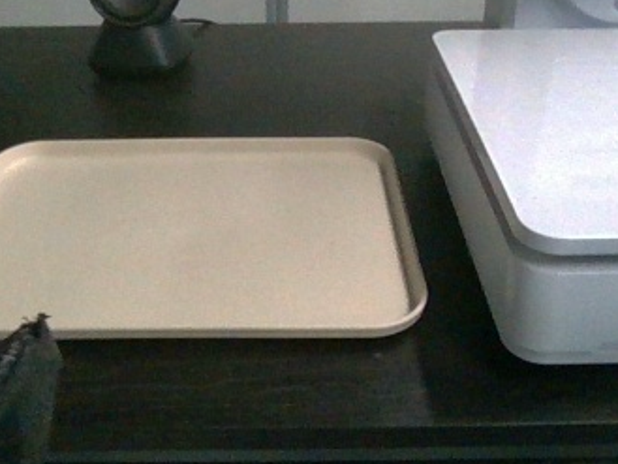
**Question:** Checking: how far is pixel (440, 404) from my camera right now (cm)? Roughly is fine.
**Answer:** Pixel (440, 404) sits about 38 centimetres away.

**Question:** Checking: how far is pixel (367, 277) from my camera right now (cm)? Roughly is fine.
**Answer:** Pixel (367, 277) sits about 46 centimetres away.

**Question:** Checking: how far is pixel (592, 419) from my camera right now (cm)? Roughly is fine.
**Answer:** Pixel (592, 419) sits about 37 centimetres away.

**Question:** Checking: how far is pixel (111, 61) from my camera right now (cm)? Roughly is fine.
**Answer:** Pixel (111, 61) sits about 71 centimetres away.

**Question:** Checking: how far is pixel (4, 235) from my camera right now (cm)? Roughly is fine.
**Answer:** Pixel (4, 235) sits about 50 centimetres away.

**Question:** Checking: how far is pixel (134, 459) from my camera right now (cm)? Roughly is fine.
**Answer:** Pixel (134, 459) sits about 37 centimetres away.

